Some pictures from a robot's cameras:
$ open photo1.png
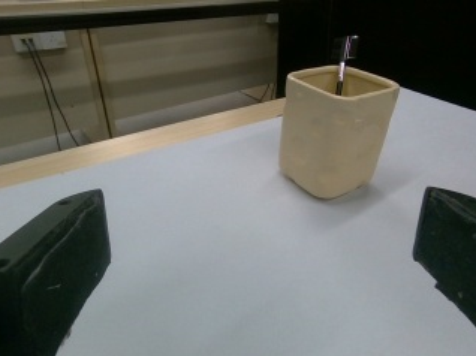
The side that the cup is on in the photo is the right.
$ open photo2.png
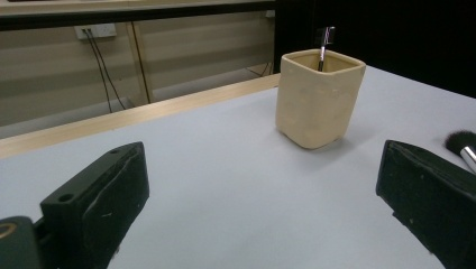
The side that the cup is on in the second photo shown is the right.
